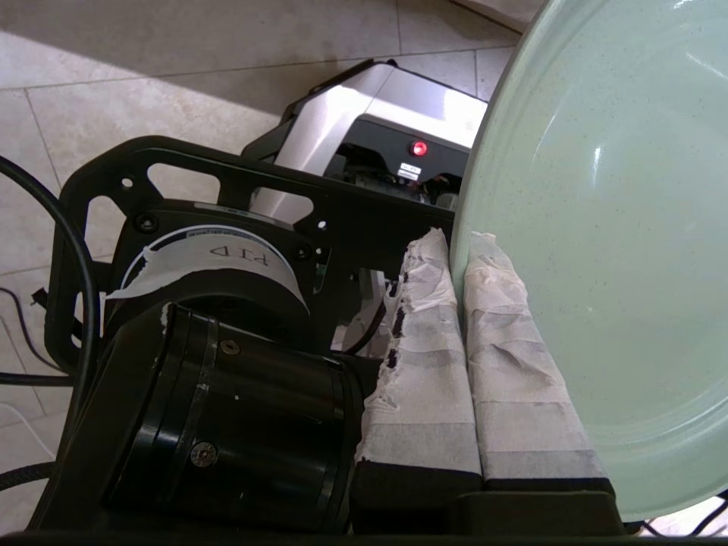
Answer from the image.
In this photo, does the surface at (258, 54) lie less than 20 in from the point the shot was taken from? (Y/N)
N
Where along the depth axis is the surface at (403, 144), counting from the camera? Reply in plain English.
In this image, the depth of the surface at (403, 144) is roughly 90.2 cm.
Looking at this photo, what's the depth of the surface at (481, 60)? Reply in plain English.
From the viewpoint of this photo, the surface at (481, 60) is 110.5 cm away.
